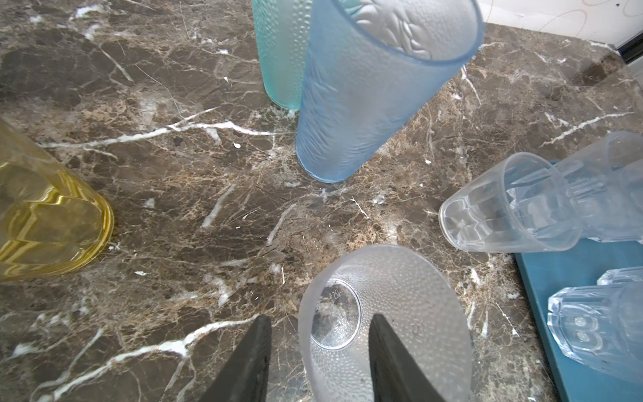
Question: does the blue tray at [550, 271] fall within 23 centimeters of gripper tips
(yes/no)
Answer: no

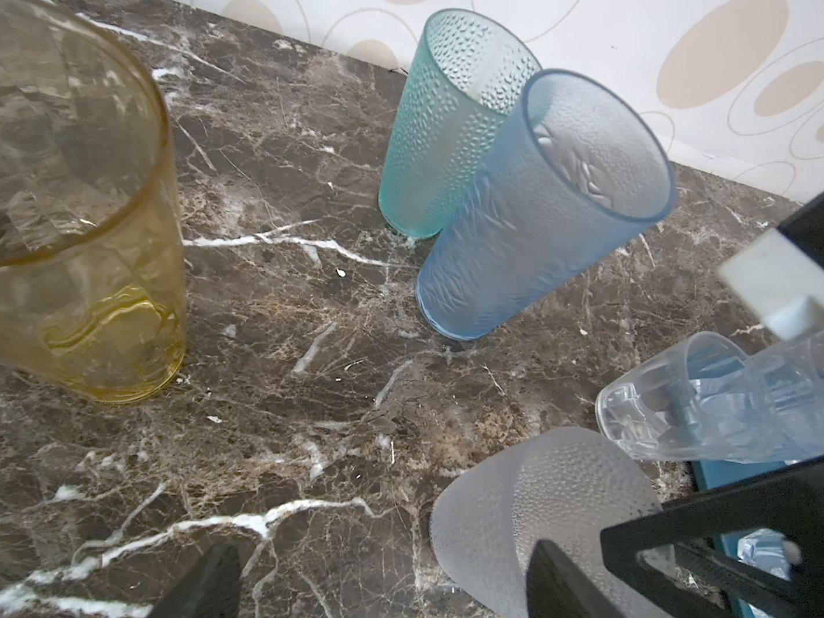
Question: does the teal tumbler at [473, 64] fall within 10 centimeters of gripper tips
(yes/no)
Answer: no

